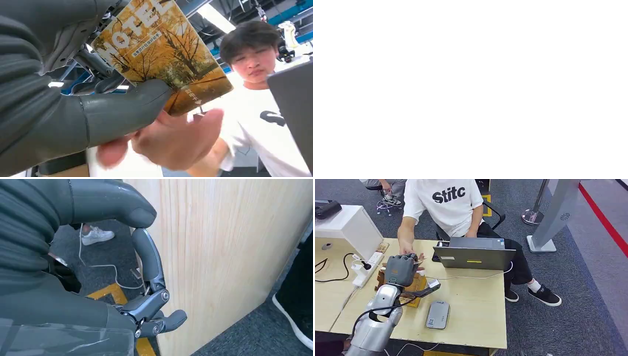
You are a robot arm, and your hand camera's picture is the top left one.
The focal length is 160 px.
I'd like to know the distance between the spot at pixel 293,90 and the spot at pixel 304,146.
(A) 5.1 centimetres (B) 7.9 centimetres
(A) 5.1 centimetres
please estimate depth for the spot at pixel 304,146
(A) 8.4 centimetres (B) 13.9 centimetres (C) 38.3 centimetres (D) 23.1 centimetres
(B) 13.9 centimetres
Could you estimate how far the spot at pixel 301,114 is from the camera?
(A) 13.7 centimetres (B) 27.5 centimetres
(A) 13.7 centimetres
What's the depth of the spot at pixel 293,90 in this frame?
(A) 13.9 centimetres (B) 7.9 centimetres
(A) 13.9 centimetres
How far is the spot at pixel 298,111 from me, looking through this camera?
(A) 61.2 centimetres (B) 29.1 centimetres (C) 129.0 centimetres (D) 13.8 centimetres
(D) 13.8 centimetres
